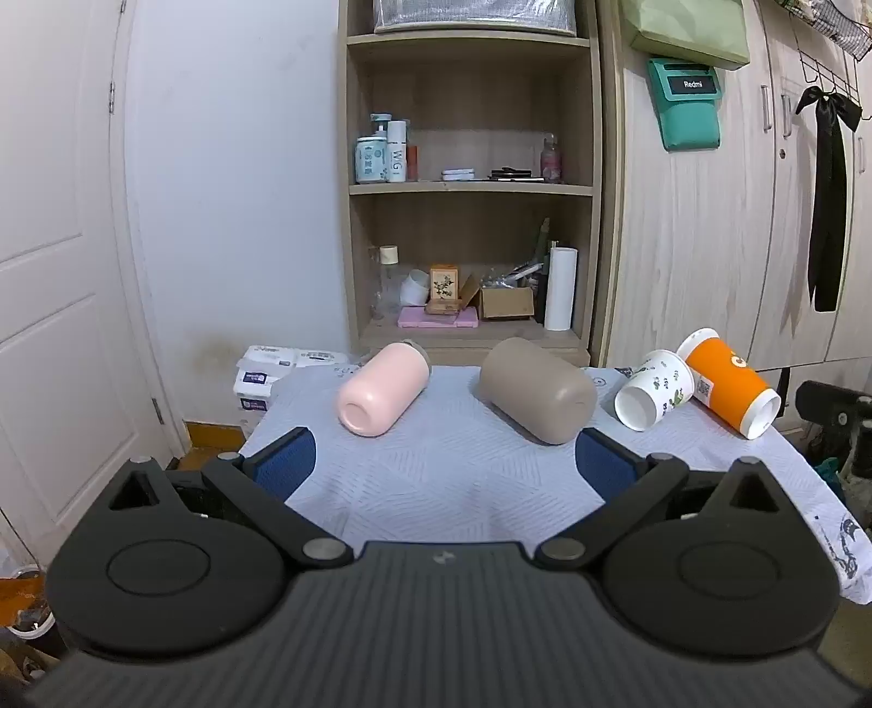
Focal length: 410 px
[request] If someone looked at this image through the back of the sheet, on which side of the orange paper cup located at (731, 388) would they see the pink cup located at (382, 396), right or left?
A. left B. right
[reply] B. right
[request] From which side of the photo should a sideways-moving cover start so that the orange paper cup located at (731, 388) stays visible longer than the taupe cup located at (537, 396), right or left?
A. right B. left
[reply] B. left
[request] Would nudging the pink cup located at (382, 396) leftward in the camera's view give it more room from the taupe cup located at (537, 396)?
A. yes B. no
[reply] A. yes
